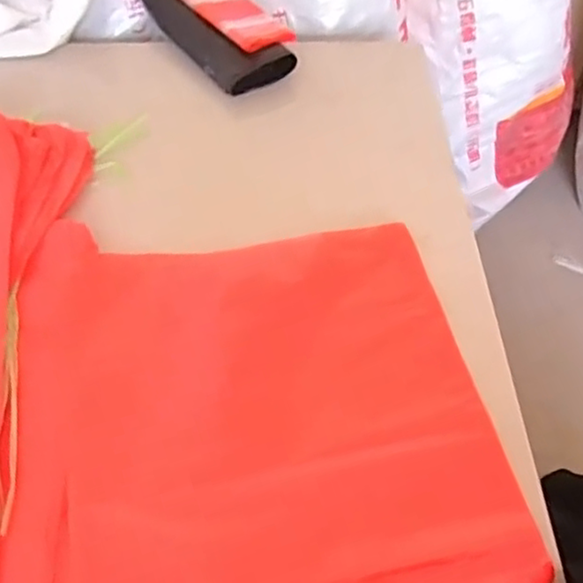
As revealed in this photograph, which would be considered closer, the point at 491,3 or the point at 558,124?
the point at 491,3

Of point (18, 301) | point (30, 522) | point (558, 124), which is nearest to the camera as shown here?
point (30, 522)

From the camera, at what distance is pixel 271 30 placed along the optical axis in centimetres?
78.5

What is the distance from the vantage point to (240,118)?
2.480 ft

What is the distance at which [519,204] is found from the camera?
124.5 cm

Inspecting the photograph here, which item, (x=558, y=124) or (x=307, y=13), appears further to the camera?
(x=558, y=124)

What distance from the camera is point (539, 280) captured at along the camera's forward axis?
1.23 meters

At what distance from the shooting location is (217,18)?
780 mm

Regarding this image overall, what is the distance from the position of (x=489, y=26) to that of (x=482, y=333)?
0.57m

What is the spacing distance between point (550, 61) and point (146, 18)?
60.7 cm

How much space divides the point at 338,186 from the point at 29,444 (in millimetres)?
400

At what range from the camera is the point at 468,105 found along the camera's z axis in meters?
1.05

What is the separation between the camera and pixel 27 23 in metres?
0.82

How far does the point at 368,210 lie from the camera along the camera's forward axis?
671 millimetres

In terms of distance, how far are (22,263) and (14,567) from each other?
27.8 centimetres

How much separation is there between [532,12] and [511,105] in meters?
0.14

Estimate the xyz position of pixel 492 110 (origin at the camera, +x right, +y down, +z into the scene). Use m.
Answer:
(0.317, -0.284, 1.058)

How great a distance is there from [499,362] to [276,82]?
42.4 cm

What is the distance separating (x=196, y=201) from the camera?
0.69 meters

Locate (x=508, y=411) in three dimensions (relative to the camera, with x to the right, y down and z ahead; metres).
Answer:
(0.188, 0.105, 0.554)

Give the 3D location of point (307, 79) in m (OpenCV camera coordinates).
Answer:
(0.017, -0.246, 0.769)

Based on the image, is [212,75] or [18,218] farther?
[212,75]

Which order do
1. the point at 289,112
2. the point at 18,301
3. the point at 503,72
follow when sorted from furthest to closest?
1. the point at 503,72
2. the point at 289,112
3. the point at 18,301
